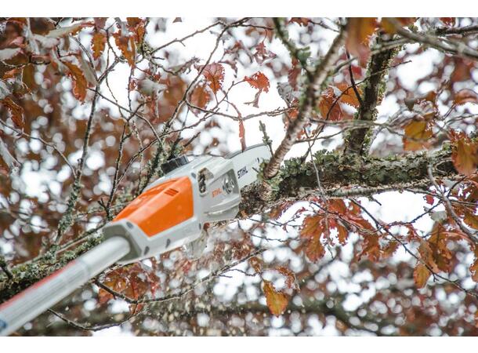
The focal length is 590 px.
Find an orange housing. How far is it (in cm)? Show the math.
Pixel: (161, 206)
Opposite edges: (114, 220), (192, 192)
Apparent span = sqrt((192 - 114)^2 + (220 - 192)^2) = 83 px
Real span ≈ 14.2 cm
Depth = focal length * real span / apparent span = 590 * 14.2 / 83 = 100.9 cm
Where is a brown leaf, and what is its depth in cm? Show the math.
Pixel: (360, 37)
Opposite edges: (360, 64), (363, 17)
Apparent span = sqrt((363 - 360)^2 + (64 - 17)^2) = 47 px
Real span ≈ 6.2 cm
Depth = focal length * real span / apparent span = 590 * 6.2 / 47 = 77.8 cm
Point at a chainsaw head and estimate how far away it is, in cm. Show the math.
Pixel: (186, 202)
Opposite edges: (106, 237), (269, 151)
Apparent span = sqrt((269 - 106)^2 + (237 - 151)^2) = 184 px
Real span ≈ 33.2 cm
Depth = focal length * real span / apparent span = 590 * 33.2 / 184 = 106.5 cm
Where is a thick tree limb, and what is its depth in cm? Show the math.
Pixel: (350, 176)
Opposite edges: (244, 192), (450, 161)
Apparent span = sqrt((450 - 244)^2 + (192 - 161)^2) = 208 px
Real span ≈ 43.7 cm
Depth = focal length * real span / apparent span = 590 * 43.7 / 208 = 124.0 cm
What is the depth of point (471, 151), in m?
1.071
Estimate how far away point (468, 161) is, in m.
1.075
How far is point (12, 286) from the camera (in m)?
1.206
